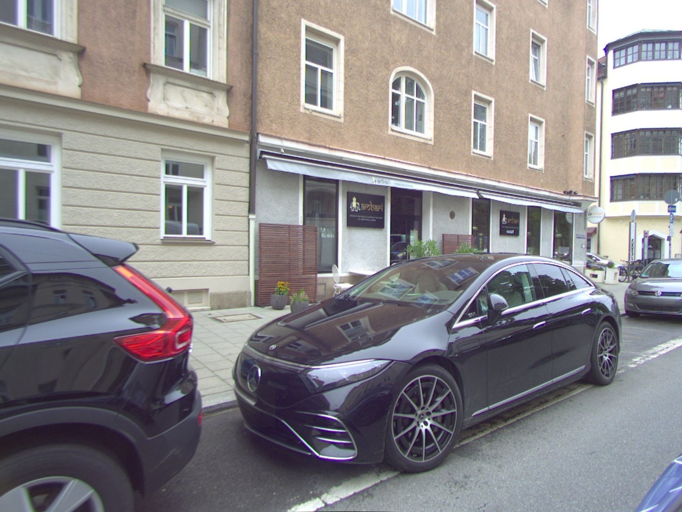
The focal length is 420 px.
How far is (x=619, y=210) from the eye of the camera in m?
31.6

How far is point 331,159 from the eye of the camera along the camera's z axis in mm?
11052

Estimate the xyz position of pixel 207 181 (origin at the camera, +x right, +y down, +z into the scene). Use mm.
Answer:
(-2906, -1556, 9273)

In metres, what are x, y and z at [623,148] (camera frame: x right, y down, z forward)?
(21.36, -7.80, 31.53)

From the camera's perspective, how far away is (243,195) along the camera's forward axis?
9.54 meters

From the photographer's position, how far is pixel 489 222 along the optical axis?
15.6 metres

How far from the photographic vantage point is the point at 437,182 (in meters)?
13.2

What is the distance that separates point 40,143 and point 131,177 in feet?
4.89

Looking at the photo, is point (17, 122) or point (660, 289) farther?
point (660, 289)

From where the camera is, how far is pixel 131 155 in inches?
320

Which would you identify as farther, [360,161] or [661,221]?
[661,221]

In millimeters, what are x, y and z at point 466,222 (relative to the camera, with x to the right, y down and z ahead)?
(4361, -1106, 14635)

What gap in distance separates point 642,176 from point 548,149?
1851cm

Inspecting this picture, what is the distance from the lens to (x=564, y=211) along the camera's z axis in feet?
66.5

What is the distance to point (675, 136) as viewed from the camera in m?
33.6

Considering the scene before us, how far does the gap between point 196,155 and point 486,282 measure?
287 inches

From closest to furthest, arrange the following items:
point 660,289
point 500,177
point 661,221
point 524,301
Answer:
point 524,301 < point 660,289 < point 500,177 < point 661,221

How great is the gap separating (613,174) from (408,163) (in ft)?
89.4

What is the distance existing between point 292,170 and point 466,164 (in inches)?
286

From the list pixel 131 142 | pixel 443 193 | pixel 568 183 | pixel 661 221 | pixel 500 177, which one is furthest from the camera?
pixel 661 221

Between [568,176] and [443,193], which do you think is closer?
[443,193]

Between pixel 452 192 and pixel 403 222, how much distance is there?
2.61 metres

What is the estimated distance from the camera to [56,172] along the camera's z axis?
24.9 ft
